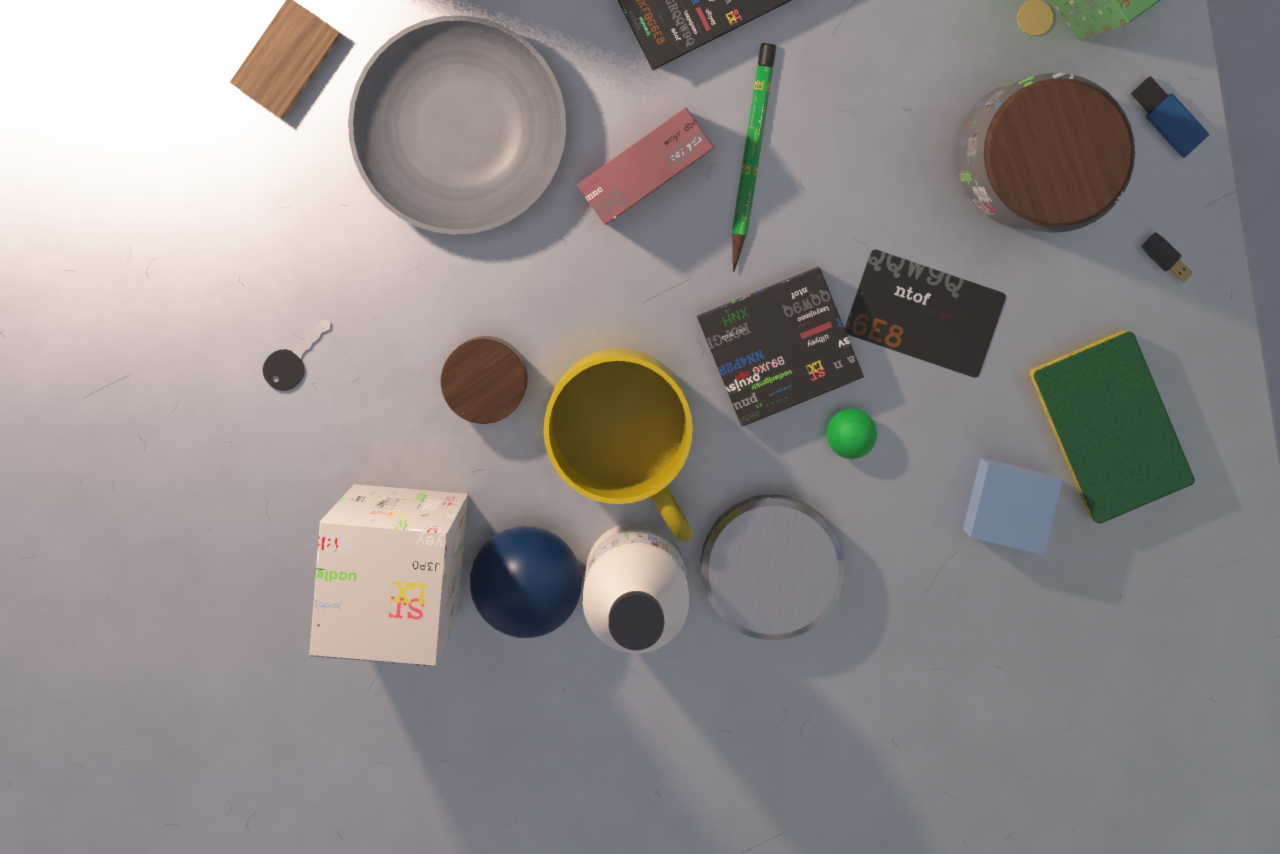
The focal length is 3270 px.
Input: What's the camera's distance to the spot at (281, 384) (m)? No need to be exact. Tell me briefly.
Output: 2.0 m, roughly.
Input: depth from camera for the spot at (515, 261)
I need it in m. No need to be exact. Tell me briefly.
Output: About 2.0 m.
Input: Give me the depth of the spot at (525, 43). I need it in m. No need to be exact. Tell me briefly.
Output: Roughly 1.9 m.
Input: Tell me the distance from the viewpoint to the ball at pixel (525, 581). I need it in m. No need to be exact. Tell me briefly.
Output: 1.9 m.
Input: What's the depth of the key at pixel (291, 361) in this frame (m)? No need to be exact. Answer in a sentence.
Output: It's 2.0 m away.
Input: What's the camera's distance to the card at pixel (925, 313) (m)? No need to be exact. Answer in a sentence.
Output: I'd estimate 2.0 m.
Input: Depth check: is the spot at (1229, 88) in front of the spot at (171, 733) from the camera's point of view?
Output: no
